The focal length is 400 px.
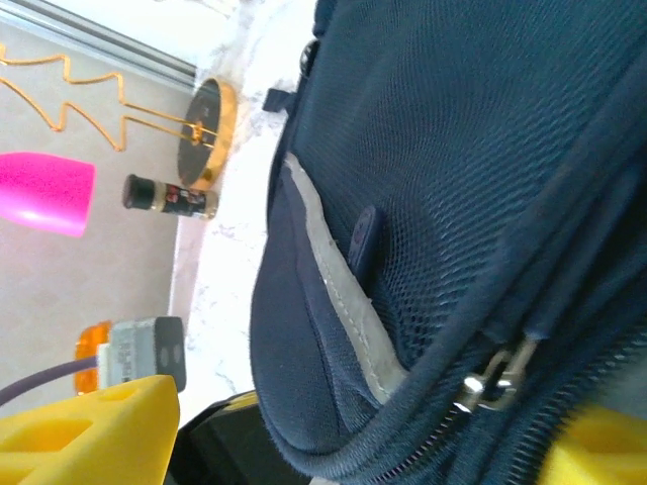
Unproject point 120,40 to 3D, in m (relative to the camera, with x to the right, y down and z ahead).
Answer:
(-0.330, -0.334, 0.642)

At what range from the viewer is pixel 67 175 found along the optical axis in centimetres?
41.6

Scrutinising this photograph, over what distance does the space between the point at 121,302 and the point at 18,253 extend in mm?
153

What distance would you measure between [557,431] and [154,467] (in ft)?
0.254

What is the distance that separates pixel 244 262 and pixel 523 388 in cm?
37.7

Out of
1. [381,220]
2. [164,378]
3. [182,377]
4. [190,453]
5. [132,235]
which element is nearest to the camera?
[164,378]

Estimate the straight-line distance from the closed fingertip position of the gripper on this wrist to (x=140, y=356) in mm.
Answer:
138

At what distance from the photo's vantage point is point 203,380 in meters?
0.470

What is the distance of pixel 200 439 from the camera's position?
0.604ft

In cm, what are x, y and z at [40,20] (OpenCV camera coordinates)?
(-41.4, -33.1, 57.9)

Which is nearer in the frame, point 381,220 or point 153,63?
point 381,220

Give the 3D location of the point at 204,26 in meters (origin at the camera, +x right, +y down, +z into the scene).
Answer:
(-0.185, -0.342, 0.615)

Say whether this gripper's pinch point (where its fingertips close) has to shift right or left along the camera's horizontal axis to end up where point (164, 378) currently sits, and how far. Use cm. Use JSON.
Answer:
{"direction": "left", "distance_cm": 3.6}

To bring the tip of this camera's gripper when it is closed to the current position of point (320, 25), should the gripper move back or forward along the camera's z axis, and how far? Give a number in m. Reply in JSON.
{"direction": "forward", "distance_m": 0.196}

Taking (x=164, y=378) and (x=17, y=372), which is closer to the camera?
(x=164, y=378)

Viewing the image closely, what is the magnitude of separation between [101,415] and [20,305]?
0.608 m

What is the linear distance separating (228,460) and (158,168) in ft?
1.976

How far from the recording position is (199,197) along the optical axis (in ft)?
1.625

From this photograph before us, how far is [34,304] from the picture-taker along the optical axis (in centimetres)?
55.5

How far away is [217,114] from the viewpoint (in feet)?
1.657

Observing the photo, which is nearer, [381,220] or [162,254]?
[381,220]

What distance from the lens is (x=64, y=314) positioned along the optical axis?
0.575 meters

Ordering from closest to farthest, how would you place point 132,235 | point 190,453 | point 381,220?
point 381,220 → point 190,453 → point 132,235

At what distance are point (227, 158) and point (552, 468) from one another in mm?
494

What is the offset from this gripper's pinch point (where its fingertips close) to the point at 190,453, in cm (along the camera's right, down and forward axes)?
(-6.2, 6.0, 8.9)

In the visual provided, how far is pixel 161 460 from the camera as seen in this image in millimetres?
85

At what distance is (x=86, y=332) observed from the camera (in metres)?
0.491
